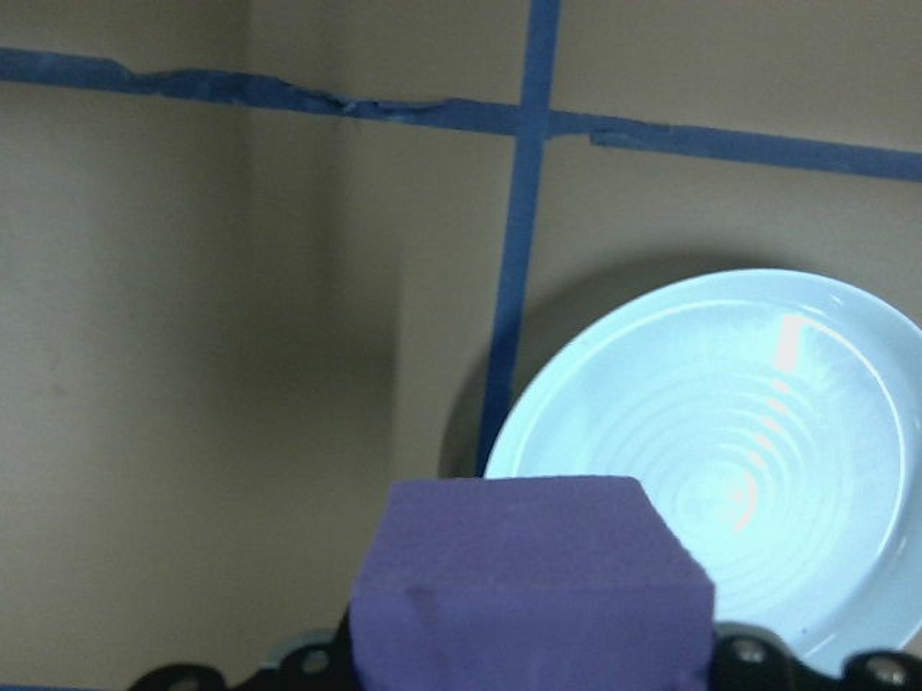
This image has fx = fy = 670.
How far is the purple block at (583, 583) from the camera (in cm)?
11.1
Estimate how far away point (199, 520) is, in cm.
25.5
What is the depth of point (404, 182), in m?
0.230
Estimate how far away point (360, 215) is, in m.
0.232
